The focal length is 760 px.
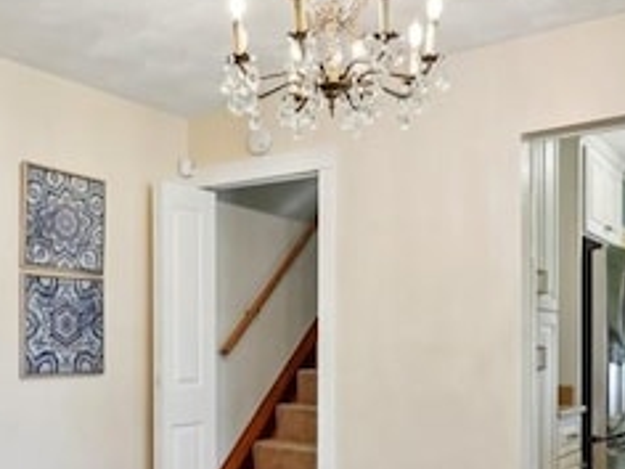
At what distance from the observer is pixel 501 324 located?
322cm

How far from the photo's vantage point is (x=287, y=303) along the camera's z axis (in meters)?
5.25

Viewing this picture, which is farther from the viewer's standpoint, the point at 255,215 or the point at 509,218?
the point at 255,215

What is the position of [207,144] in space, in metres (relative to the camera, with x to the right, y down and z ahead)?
(-0.58, -0.46, 4.25)

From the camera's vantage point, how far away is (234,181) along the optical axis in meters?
4.12

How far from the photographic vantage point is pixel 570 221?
14.6 feet

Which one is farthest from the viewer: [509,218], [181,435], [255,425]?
[255,425]

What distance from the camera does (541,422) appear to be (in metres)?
3.75

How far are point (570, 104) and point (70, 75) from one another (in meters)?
2.23

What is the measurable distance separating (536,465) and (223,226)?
91.1 inches

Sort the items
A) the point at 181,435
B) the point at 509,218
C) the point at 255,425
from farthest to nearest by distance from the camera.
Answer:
the point at 255,425
the point at 181,435
the point at 509,218

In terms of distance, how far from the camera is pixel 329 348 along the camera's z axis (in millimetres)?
3660

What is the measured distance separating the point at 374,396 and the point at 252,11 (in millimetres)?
1721

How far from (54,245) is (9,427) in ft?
2.86

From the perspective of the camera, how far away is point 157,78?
3.72 meters

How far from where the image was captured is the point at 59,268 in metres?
3.58

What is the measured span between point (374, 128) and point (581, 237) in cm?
160

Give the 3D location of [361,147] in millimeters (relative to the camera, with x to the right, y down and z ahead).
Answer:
(218, -382, 3689)

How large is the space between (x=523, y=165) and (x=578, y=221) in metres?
1.37

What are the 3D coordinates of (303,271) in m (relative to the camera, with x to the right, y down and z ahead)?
(-0.08, 0.29, 5.43)

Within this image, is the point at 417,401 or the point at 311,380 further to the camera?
the point at 311,380

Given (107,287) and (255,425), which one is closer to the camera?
(107,287)

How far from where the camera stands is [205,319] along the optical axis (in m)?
4.12
